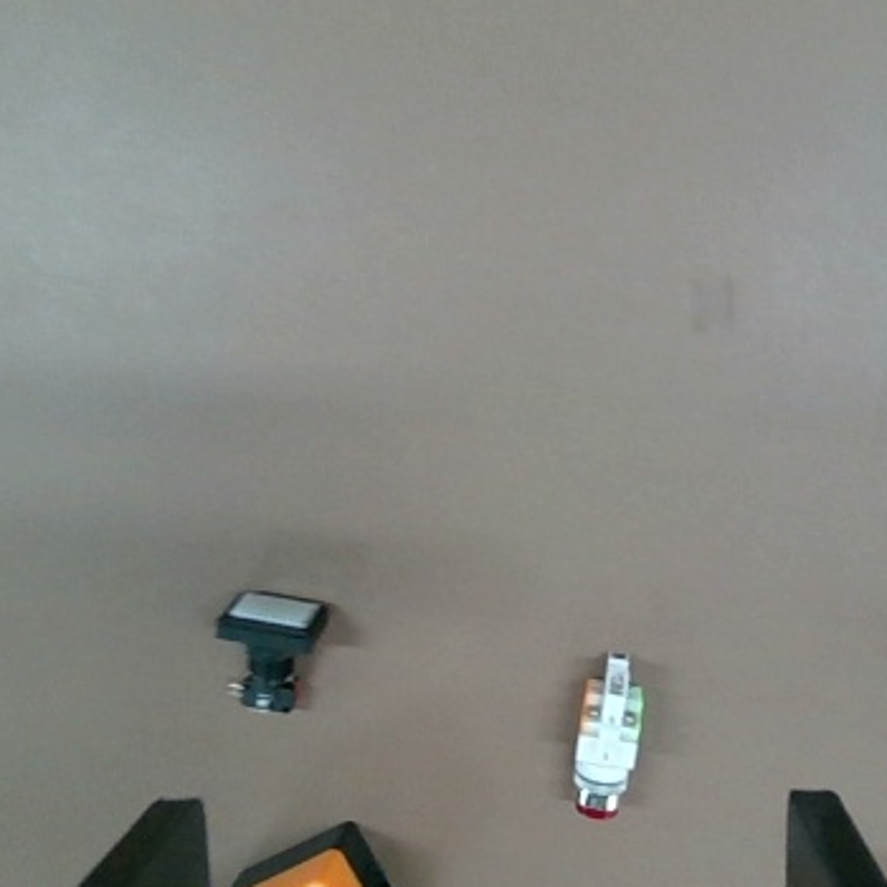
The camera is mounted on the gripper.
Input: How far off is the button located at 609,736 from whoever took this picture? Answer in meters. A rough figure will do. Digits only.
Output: 0.50
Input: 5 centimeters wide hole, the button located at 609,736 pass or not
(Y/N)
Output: Y
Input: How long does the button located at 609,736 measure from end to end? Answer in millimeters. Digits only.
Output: 85
